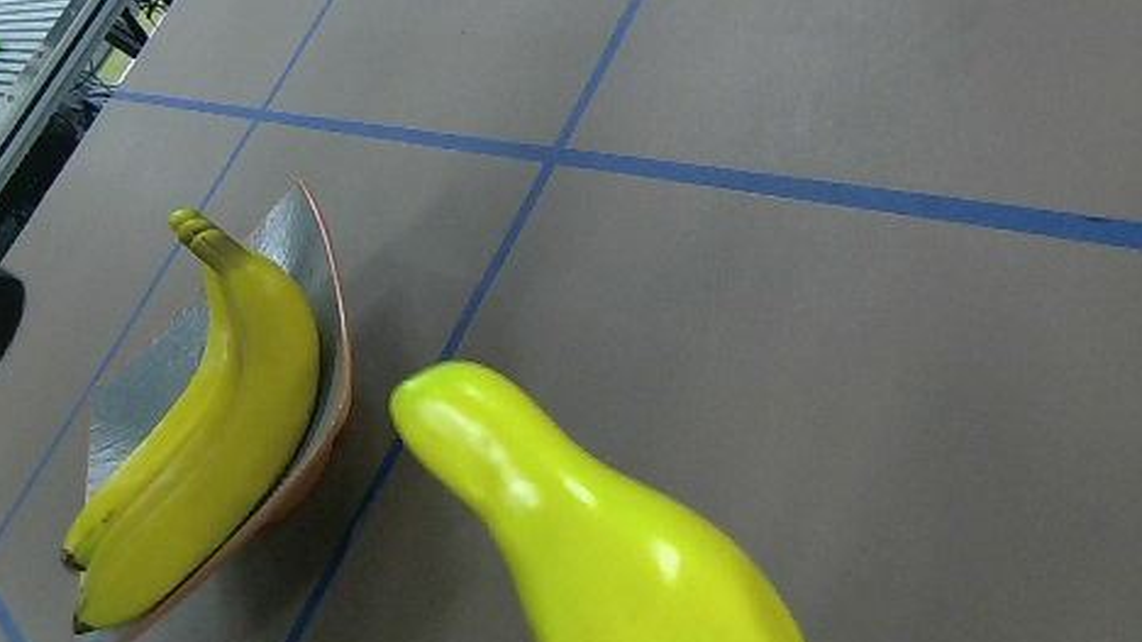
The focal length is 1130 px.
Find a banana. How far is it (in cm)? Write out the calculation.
Pixel: (242, 445)
Edges: (166, 594), (271, 261)
Size in pixels = sqrt((271 - 166)^2 + (594 - 261)^2) = 349 px
Actual size: about 16.8 cm
Distance = focal length * actual size / size in pixels = 1130 * 16.8 / 349 = 54.4 cm
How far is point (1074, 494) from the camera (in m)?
0.343
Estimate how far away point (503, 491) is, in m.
0.160
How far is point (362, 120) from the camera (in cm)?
79.7
